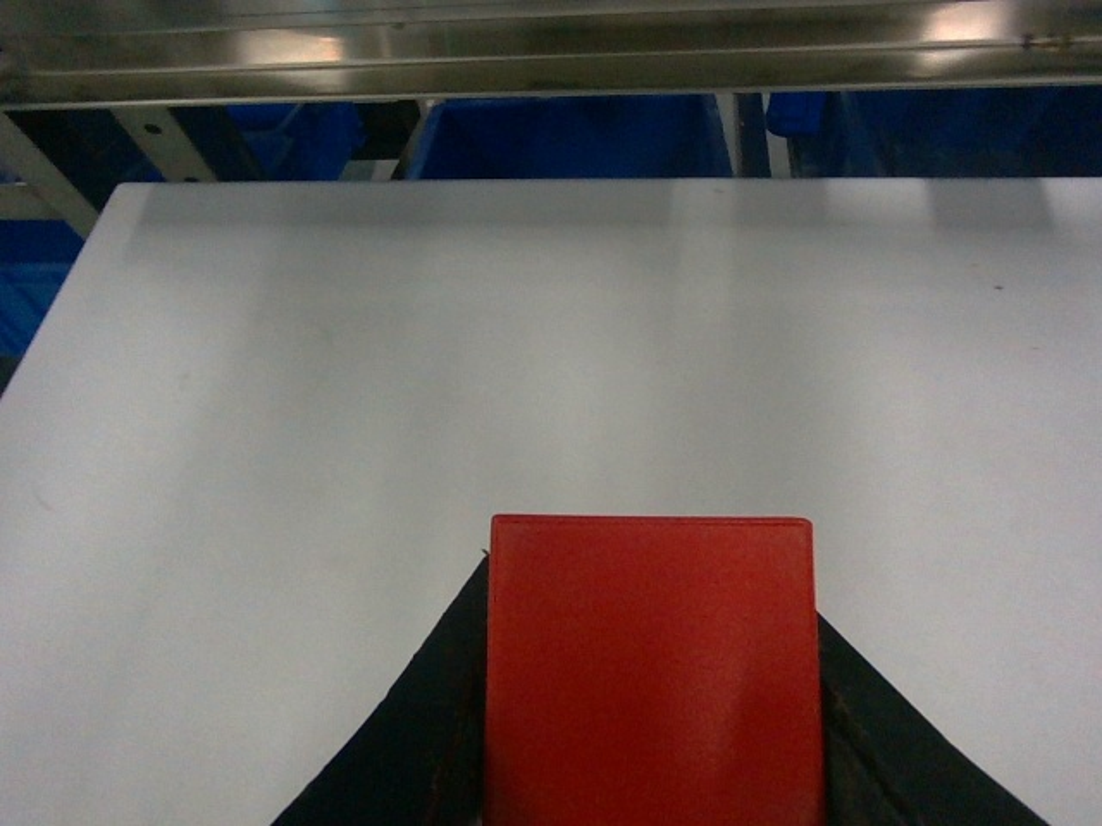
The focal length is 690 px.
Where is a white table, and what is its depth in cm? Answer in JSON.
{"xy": [345, 432], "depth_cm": 32.4}
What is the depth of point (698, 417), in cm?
31.4
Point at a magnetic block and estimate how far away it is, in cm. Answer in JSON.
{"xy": [650, 665], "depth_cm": 7.1}
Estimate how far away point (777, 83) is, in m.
0.30
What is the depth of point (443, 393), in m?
0.33
